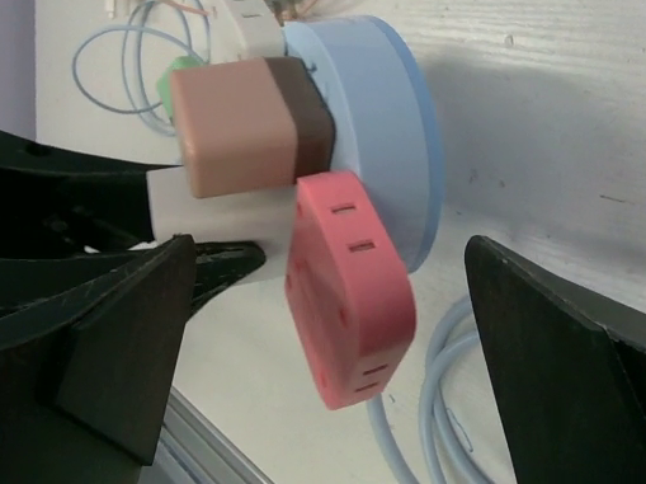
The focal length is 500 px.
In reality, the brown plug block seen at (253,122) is 4.5 centimeters wide.
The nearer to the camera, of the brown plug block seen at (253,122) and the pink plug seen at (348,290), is the pink plug.
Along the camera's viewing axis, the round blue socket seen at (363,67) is 15.2 centimeters out.
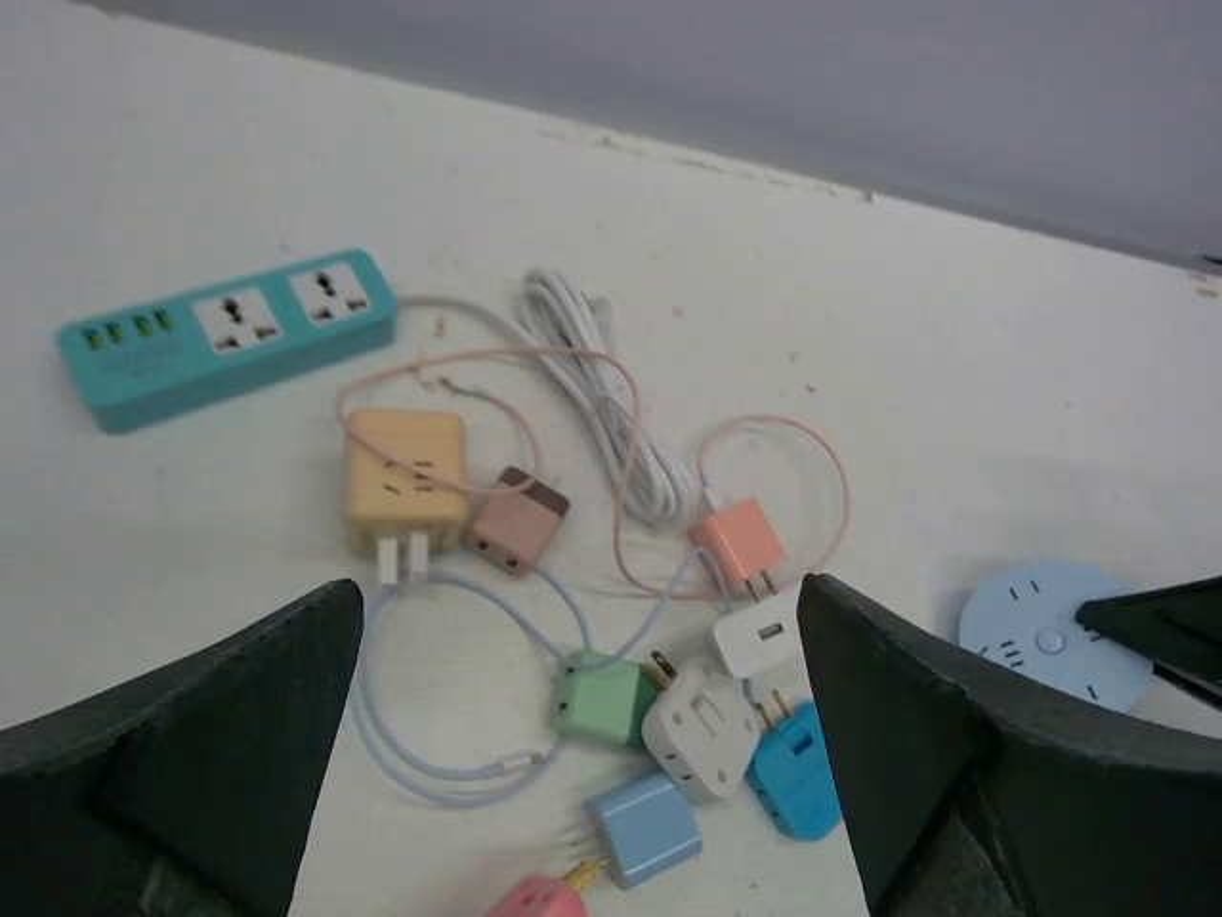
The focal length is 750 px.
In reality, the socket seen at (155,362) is 5.7 centimeters wide.
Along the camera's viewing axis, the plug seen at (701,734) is 36.2 centimeters out.
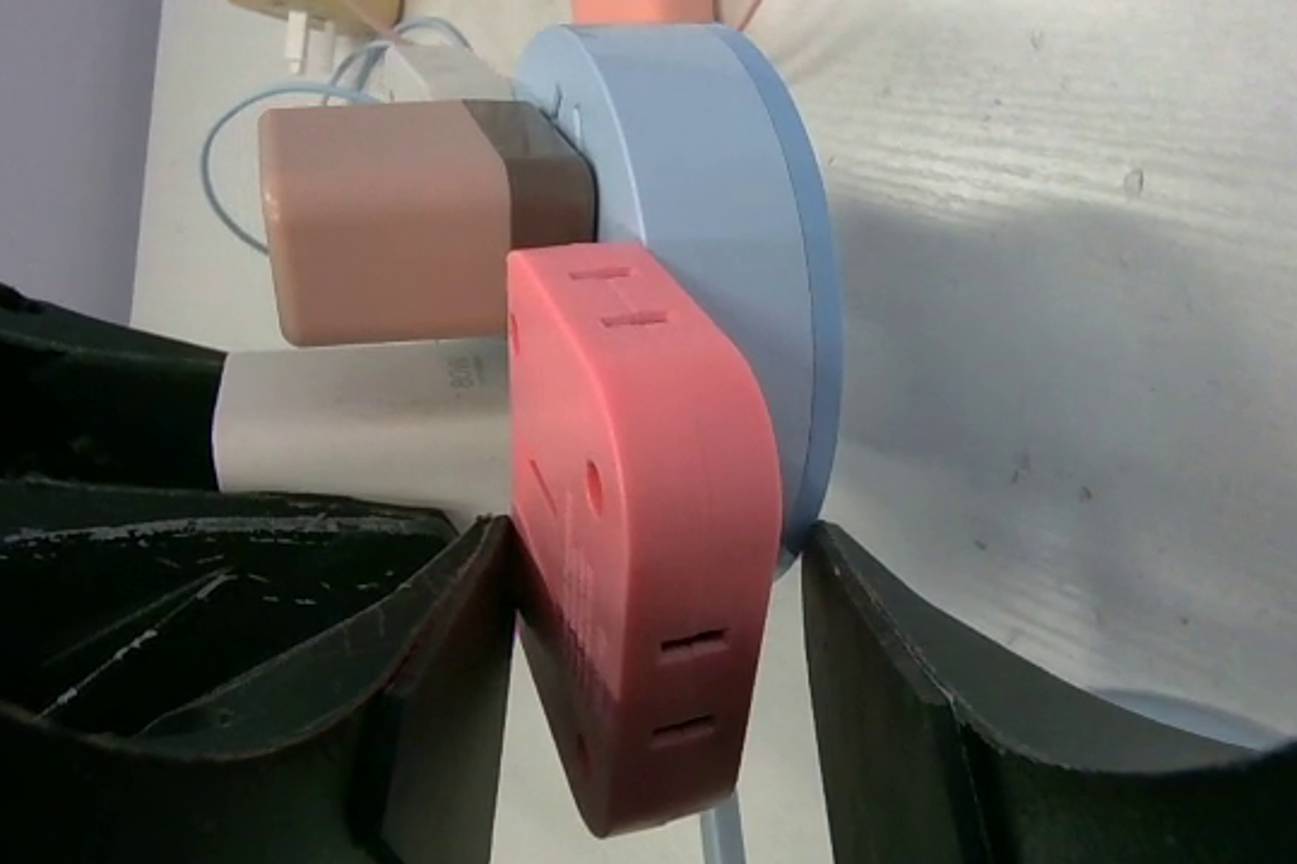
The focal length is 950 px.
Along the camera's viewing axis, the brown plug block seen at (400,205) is 12.5 centimeters out.
